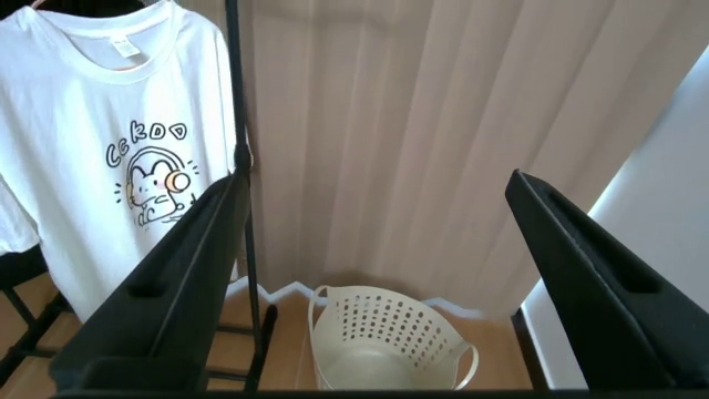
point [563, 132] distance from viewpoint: 0.93 m
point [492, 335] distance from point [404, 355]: 0.45 m
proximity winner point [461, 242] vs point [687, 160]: point [687, 160]
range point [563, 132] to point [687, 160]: 0.26 m
